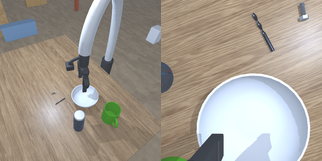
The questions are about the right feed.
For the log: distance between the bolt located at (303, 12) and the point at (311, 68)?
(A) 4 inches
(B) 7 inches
(A)
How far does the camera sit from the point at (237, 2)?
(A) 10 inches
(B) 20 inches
(A)
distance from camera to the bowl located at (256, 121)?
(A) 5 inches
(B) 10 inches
(B)
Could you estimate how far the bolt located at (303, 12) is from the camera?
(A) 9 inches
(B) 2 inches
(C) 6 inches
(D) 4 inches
(A)
